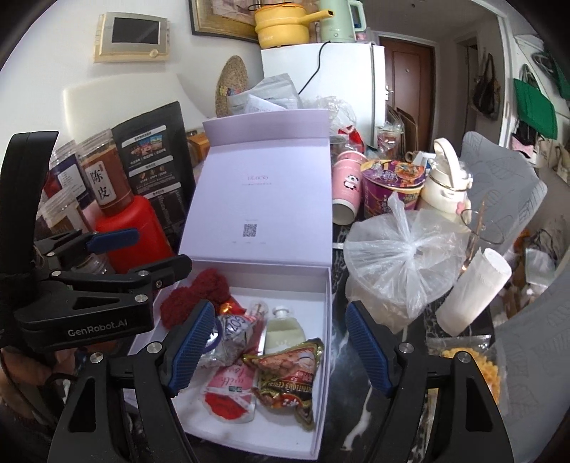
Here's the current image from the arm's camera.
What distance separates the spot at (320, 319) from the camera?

27.2cm, roughly.

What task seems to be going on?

Small packaged items seem to be being packed into or taken out of an open box.

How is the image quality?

The image is well lit and mostly sharp.

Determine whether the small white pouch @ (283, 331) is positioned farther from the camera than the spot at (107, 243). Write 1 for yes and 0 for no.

1

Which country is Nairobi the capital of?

Kenya

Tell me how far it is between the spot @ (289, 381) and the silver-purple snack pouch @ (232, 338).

~7.2cm

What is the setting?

It is a cluttered home interior with a dark, marble-patterned tabletop.

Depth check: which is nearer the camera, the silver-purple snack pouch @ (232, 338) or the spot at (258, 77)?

The silver-purple snack pouch @ (232, 338) is closest.

